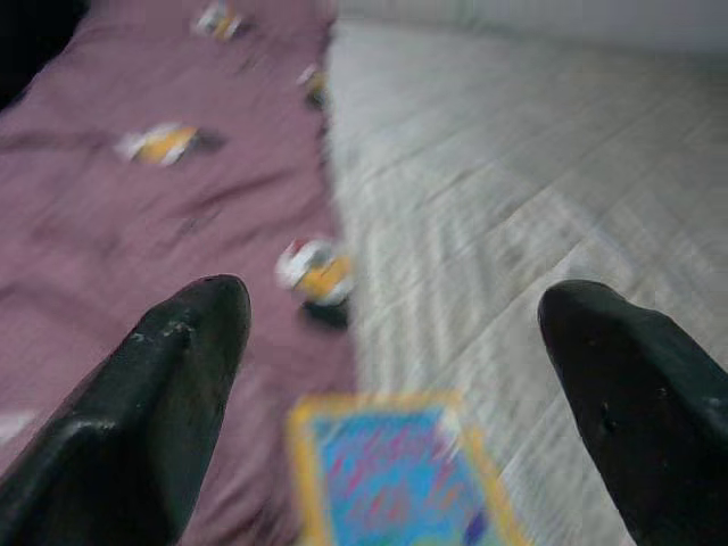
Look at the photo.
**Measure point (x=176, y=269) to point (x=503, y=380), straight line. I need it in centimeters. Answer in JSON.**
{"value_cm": 34.9}

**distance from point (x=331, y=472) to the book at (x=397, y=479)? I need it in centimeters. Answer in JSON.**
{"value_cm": 5.2}

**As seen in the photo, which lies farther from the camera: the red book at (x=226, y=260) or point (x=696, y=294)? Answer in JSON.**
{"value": null}

